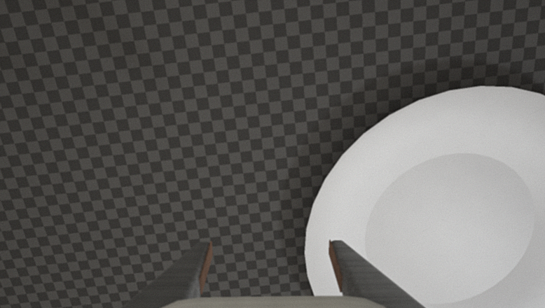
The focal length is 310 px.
real distance the plate located at 456,205 to pixel 305,71 - 16.8 centimetres
pixel 320,25 camera distance - 22.1 centimetres
the plate located at 456,205 camera depth - 26.0 centimetres
pixel 52,74 distance to camera - 22.7 centimetres
pixel 538,202 distance to camera - 25.9 centimetres
